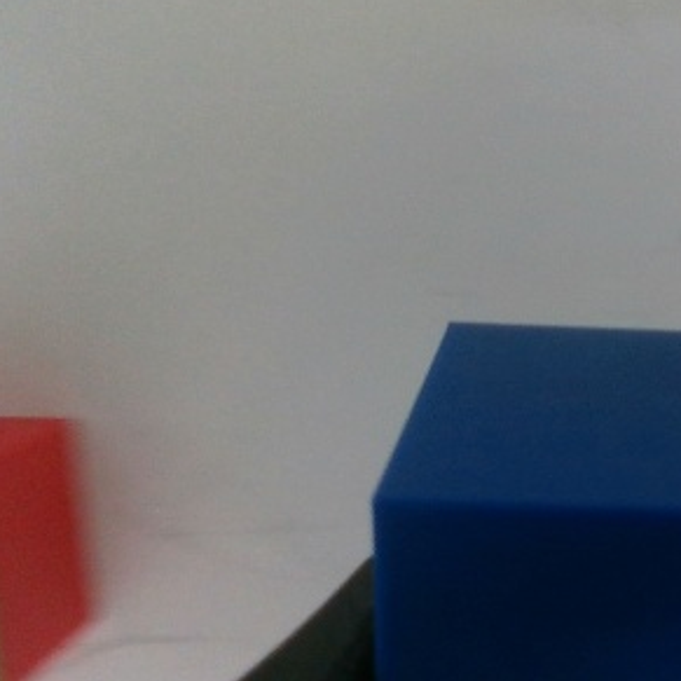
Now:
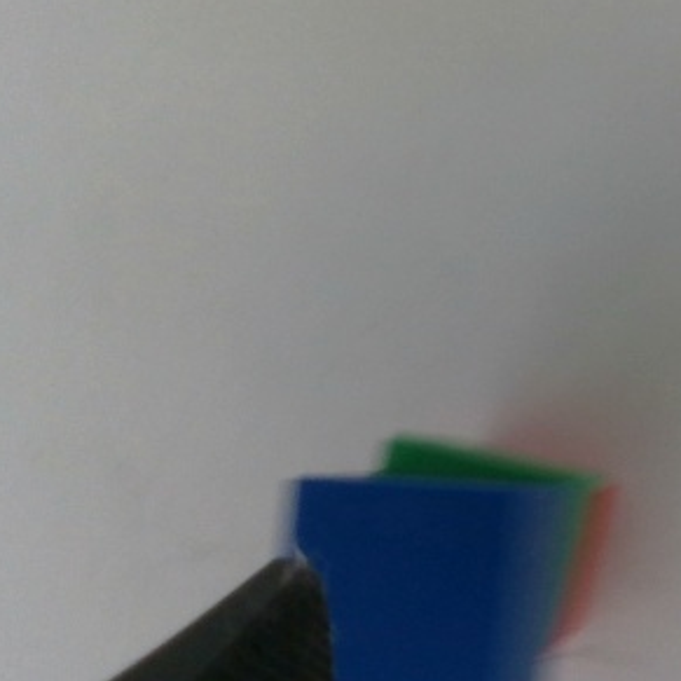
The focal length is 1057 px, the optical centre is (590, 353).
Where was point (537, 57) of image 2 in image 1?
out of view
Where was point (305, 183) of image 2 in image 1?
out of view
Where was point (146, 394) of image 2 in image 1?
out of view
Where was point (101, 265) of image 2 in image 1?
out of view
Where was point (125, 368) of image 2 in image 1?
out of view
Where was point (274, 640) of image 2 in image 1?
on the gripper
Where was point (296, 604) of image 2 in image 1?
on the gripper
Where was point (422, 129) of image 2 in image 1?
out of view
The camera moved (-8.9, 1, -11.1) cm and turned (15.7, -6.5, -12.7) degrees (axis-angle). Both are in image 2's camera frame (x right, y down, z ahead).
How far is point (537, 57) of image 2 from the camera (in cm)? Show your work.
In image 1: out of view, so can't triangulate
Depth ≈ 38.9 cm
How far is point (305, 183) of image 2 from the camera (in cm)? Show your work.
In image 1: out of view, so can't triangulate
Depth ≈ 38.5 cm
